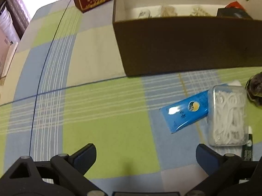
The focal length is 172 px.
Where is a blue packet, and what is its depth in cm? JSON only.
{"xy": [185, 111], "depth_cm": 26.1}
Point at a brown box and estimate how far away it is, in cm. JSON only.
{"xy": [193, 49], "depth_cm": 25.7}
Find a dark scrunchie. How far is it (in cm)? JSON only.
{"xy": [261, 90], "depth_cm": 23.7}
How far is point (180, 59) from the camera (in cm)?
27.6
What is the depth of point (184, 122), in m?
0.253
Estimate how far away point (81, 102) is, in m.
0.290
